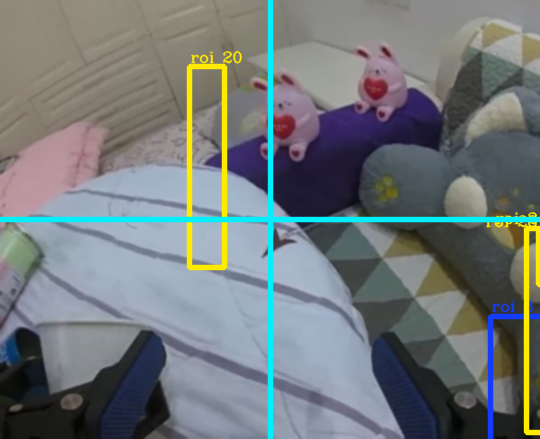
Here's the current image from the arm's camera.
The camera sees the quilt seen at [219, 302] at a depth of 23.3 centimeters.
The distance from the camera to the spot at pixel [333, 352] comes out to 19.4 centimeters.
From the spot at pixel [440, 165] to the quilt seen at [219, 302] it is 51.2 centimeters.
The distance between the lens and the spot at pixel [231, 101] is 118.3 centimeters.
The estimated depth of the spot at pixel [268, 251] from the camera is 26.0 centimeters.
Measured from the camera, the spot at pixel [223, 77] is 180.2 centimeters away.
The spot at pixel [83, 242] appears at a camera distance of 32.2 centimeters.
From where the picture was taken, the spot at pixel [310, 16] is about 143.6 centimeters away.
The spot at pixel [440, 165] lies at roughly 55.1 centimeters from the camera.
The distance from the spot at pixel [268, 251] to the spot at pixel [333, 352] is 9.9 centimeters.
